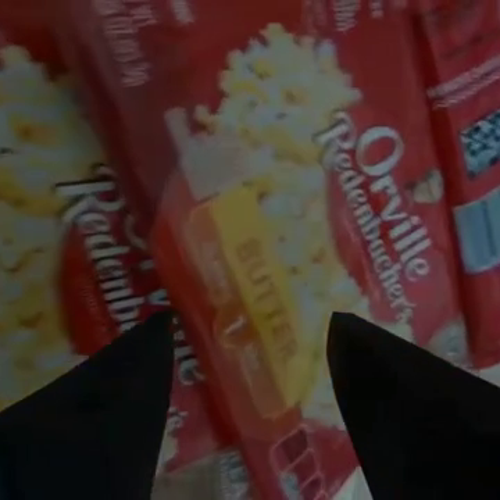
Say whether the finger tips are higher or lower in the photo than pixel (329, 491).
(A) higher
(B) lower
(A)
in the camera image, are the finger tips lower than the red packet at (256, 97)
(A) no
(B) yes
(B)
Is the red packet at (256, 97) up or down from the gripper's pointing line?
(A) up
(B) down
(A)
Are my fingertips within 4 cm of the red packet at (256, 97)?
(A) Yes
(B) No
(B)
